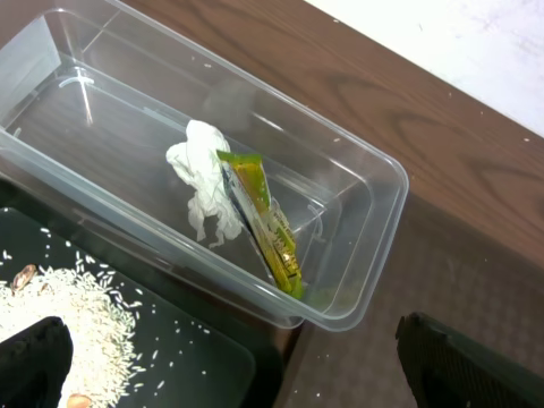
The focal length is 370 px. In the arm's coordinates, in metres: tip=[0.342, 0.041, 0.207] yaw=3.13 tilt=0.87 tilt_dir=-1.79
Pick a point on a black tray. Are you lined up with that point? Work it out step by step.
Black tray: at (222, 373)
Going straight down, the gripper lands at: (166, 348)
Error right in the image ≈ 0.045 m
Error up in the image ≈ -0.018 m
Image right, in the arm's axes = (cos(yaw), sin(yaw)) = (cos(3.13), sin(3.13)) = (-1.000, 0.012)
Image up, in the arm's axes = (-sin(yaw), cos(yaw)) = (-0.012, -1.000)
Move = error right × image right + error up × image up = 0.045 × (-1.000, 0.012) + (-0.018) × (-0.012, -1.000) = (-0.045, 0.019) m
New position = tip + move = (0.342, 0.041) + (-0.045, 0.019) = (0.297, 0.060) m
Length of the move = √((-0.045)² + 0.019²) = 0.049 m
Lined up (within 0.02 m)? 0.049 ≥ 0.02, so no
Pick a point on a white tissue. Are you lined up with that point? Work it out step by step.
White tissue: at (192, 159)
Going straight down, the gripper lands at: (166, 348)
Error right in the image ≈ 0.008 m
Error up in the image ≈ 0.148 m
Image right, in the arm's axes = (cos(yaw), sin(yaw)) = (cos(3.13), sin(3.13)) = (-1.000, 0.012)
Image up, in the arm's axes = (-sin(yaw), cos(yaw)) = (-0.012, -1.000)
Move = error right × image right + error up × image up = 0.008 × (-1.000, 0.012) + 0.148 × (-0.012, -1.000) = (-0.010, -0.148) m
New position = tip + move = (0.342, 0.041) + (-0.010, -0.148) = (0.332, -0.107) m
Length of the move = √((-0.010)² + (-0.148)²) = 0.148 m
Lined up (within 0.02 m)? 0.148 ≥ 0.02, so no
